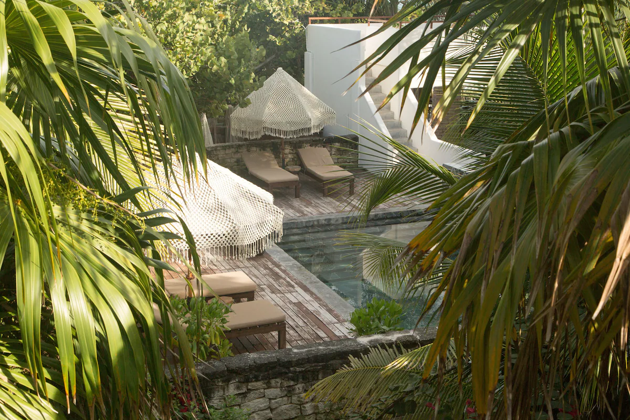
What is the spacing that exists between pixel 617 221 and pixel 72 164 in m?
2.19

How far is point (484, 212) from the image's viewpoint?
1.69 m

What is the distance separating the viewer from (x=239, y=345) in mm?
6234

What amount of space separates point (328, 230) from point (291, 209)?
3.46ft

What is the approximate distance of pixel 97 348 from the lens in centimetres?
212

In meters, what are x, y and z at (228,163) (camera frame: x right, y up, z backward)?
(-1.90, 1.02, -13.81)

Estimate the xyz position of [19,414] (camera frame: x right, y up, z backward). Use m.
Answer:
(-0.89, -0.62, -1.89)

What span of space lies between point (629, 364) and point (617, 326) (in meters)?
0.87

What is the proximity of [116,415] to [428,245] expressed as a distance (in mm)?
1194

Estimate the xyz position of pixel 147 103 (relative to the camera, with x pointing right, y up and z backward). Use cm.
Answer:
(-56, 35, -209)

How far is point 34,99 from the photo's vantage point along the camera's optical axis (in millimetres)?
2078

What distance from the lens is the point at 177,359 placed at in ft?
8.27

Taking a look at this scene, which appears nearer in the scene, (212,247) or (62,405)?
(62,405)

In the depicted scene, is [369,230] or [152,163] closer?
[152,163]

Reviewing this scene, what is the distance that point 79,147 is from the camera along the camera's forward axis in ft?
7.26

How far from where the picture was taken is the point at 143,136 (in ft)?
12.8

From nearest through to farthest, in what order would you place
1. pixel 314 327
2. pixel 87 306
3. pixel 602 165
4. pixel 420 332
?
pixel 602 165 < pixel 87 306 < pixel 420 332 < pixel 314 327

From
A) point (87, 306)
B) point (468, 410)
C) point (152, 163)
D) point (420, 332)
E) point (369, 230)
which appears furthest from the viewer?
point (369, 230)

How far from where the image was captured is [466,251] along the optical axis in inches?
64.5

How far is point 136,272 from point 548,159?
130 cm

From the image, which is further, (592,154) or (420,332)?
(420,332)

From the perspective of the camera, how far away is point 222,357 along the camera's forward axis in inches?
190

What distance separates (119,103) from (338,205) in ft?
30.1
